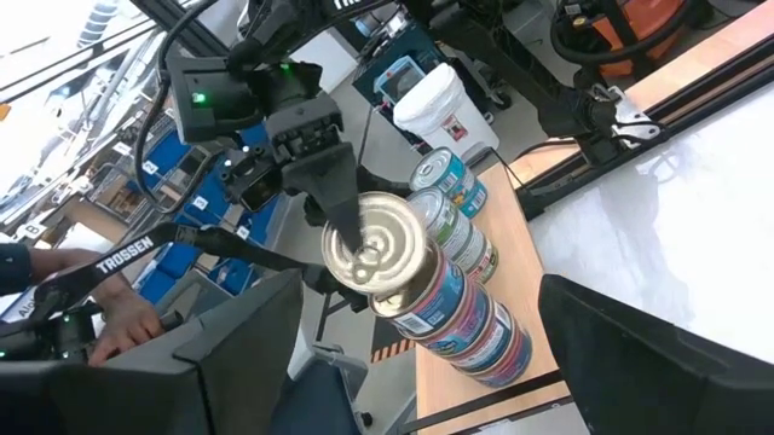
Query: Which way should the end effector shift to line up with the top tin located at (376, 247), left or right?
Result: Left
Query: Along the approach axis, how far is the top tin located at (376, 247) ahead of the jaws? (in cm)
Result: 20.4 cm
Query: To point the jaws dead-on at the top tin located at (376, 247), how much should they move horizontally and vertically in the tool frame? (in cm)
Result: Left: 2.1 cm / down: 8.1 cm
